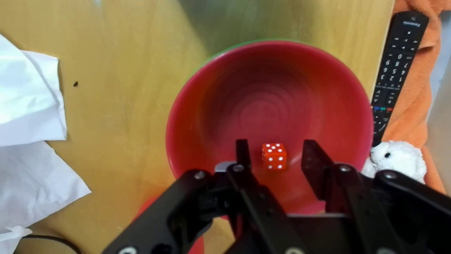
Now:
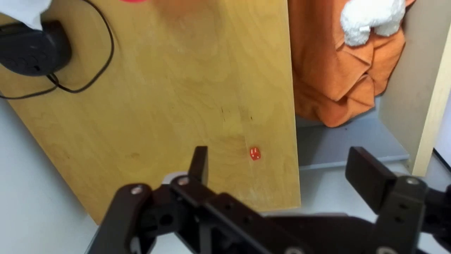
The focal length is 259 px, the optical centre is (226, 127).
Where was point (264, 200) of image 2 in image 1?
out of view
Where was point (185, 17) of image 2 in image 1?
out of view
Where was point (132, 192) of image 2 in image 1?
on the gripper
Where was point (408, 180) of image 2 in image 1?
on the gripper
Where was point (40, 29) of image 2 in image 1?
out of view
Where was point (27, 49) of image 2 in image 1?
out of view
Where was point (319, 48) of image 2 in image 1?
hidden
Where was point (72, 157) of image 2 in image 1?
out of view
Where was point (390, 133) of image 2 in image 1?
out of view
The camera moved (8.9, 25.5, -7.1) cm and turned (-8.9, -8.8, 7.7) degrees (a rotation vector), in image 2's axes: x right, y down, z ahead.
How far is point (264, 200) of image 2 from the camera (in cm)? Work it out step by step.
In image 1: out of view, so can't triangulate
Depth ~ 54.7 cm
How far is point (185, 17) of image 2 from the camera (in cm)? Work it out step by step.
In image 1: out of view, so can't triangulate
Depth ~ 35.8 cm
